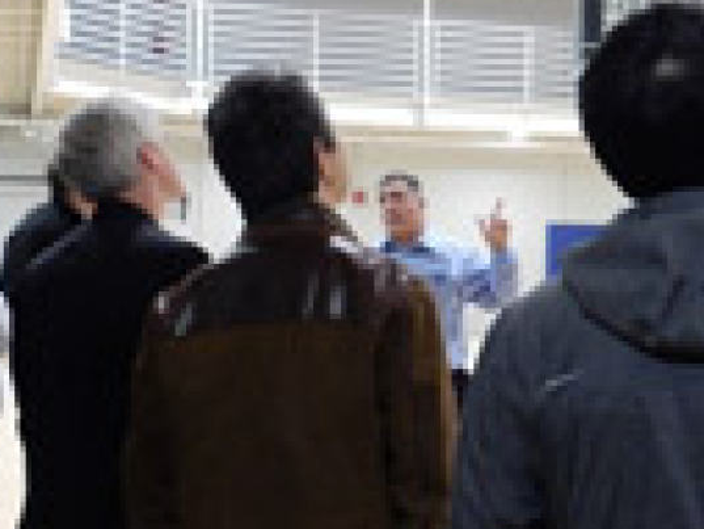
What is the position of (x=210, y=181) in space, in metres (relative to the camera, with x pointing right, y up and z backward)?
(-1.76, 1.05, -17.91)

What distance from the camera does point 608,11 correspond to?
1053 cm

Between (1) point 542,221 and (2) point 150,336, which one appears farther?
(1) point 542,221

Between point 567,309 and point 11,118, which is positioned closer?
point 567,309

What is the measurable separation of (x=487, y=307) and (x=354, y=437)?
442cm

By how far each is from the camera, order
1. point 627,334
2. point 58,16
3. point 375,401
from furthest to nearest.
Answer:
1. point 58,16
2. point 375,401
3. point 627,334

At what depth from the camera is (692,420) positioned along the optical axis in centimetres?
134

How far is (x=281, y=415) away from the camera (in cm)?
217

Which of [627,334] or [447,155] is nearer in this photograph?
[627,334]

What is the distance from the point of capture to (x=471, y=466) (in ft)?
4.91

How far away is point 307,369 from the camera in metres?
2.16

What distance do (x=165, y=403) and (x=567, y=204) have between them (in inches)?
661

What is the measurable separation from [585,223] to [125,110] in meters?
16.4

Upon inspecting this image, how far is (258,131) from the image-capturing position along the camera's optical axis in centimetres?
227

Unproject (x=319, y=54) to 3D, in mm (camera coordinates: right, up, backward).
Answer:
(-388, 2565, -17065)

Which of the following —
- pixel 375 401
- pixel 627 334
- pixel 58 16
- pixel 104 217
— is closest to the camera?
pixel 627 334

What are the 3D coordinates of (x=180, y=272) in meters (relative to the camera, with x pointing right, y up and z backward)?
(-0.31, -0.01, -2.63)

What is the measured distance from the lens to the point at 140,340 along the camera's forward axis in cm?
246

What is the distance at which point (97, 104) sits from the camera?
2.85 metres

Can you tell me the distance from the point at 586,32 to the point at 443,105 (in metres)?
7.56

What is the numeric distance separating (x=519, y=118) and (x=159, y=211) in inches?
559

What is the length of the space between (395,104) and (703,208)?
15.1m

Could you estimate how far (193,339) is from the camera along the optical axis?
2233mm
